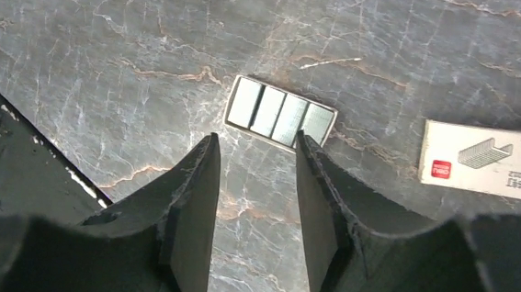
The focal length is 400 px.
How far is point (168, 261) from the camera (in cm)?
6.4
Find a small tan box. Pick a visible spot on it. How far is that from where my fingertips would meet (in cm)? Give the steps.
Where the fingertips would meet: at (257, 143), depth ~ 15.0 cm
Small tan box: at (486, 161), depth ~ 18.4 cm
Forward = object depth - fingertip depth = 18.4 - 15.0 = 3.4 cm
Right of the fingertips ~ 10.6 cm
Down from the fingertips ~ 1.2 cm
Distance = sqrt(forward**2 + right**2 + down**2) = sqrt(3.4**2 + 10.6**2 + 1.2**2) = 11.2 cm
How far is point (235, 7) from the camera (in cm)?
23.1
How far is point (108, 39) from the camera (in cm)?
25.6
